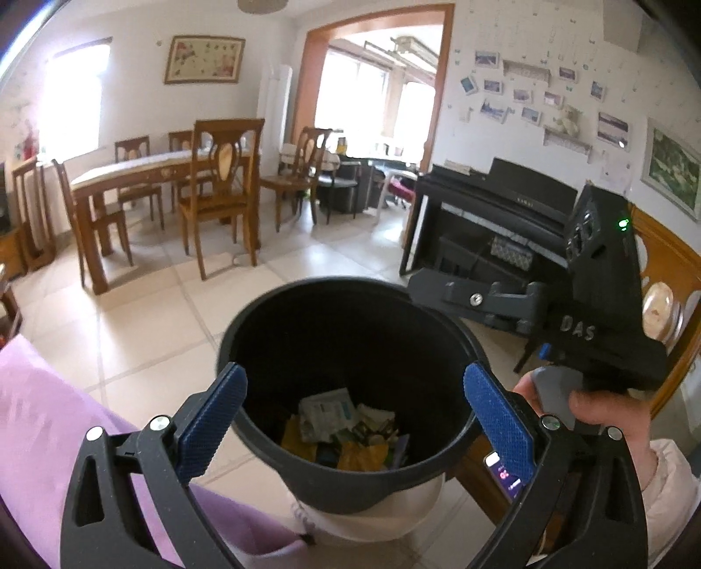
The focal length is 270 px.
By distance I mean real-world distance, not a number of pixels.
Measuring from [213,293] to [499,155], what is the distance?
6.716 ft

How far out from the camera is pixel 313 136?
2197 mm

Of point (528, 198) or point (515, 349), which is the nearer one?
point (528, 198)

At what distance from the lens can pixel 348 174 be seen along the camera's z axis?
2.55 meters

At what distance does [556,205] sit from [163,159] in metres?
2.45

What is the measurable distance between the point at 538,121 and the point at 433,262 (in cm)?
133.9

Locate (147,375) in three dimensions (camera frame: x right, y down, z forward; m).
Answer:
(-0.867, 0.348, 0.875)

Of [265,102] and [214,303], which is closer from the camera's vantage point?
[214,303]

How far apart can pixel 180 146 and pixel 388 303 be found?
312.3 centimetres

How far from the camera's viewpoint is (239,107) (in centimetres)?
244.3

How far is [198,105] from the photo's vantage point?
2.10 metres

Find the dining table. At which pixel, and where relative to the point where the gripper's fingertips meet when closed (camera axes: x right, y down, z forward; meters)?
(145, 175), offset (-1.215, -0.730, 1.006)

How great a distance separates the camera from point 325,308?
34.5cm

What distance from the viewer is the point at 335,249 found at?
2118 mm

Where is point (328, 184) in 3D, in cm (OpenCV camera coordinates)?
(-21.2, -102.7, 239.8)

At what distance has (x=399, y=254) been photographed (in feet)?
7.28

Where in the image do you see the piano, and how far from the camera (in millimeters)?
(491, 219), 1270 millimeters

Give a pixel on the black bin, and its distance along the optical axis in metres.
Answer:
(351, 315), 0.358 metres

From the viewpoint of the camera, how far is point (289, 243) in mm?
2093
